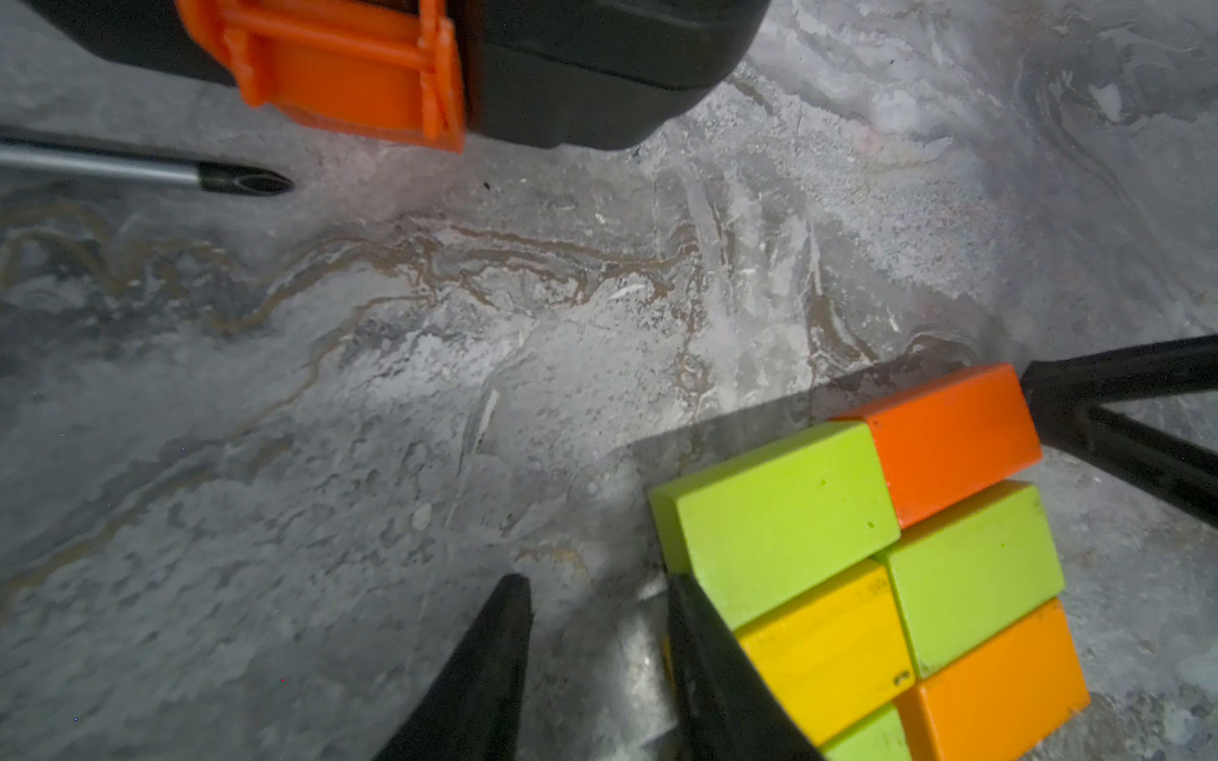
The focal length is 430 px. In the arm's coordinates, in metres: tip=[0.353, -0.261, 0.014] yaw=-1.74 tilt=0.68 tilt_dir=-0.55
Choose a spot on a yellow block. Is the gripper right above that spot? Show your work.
Yellow block: pixel (826, 648)
Spot straight below the gripper: (595, 593)
Error right in the picture ~ 0.050 m
Error up in the picture ~ -0.011 m
Picture right, in the arm's axes = (cos(yaw), sin(yaw)) = (cos(-1.74), sin(-1.74)) = (-0.168, -0.986)
Picture up, in the arm's axes = (-sin(yaw), cos(yaw)) = (0.986, -0.168)
Move = error right * picture right + error up * picture up = 0.050 * (-0.168, -0.986) + (-0.011) * (0.986, -0.168) = (-0.019, -0.047) m
Target = tip + move = (0.353, -0.261) + (-0.019, -0.047) = (0.334, -0.308) m
Length of the move = sqrt((-0.019)**2 + (-0.047)**2) = 0.051 m
Lined up (within 0.02 m)? 0.051 >= 0.02, so no
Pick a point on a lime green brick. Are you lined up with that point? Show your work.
Lime green brick: pixel (767, 521)
Spot straight below the gripper: (595, 593)
Error right in the picture ~ 0.037 m
Error up in the picture ~ 0.016 m
Picture right, in the arm's axes = (cos(yaw), sin(yaw)) = (cos(-1.74), sin(-1.74)) = (-0.168, -0.986)
Picture up, in the arm's axes = (-sin(yaw), cos(yaw)) = (0.986, -0.168)
Move = error right * picture right + error up * picture up = 0.037 * (-0.168, -0.986) + 0.016 * (0.986, -0.168) = (0.010, -0.039) m
Target = tip + move = (0.353, -0.261) + (0.010, -0.039) = (0.363, -0.300) m
Length of the move = sqrt(0.010**2 + (-0.039)**2) = 0.040 m
Lined up (within 0.02 m)? 0.040 >= 0.02, so no
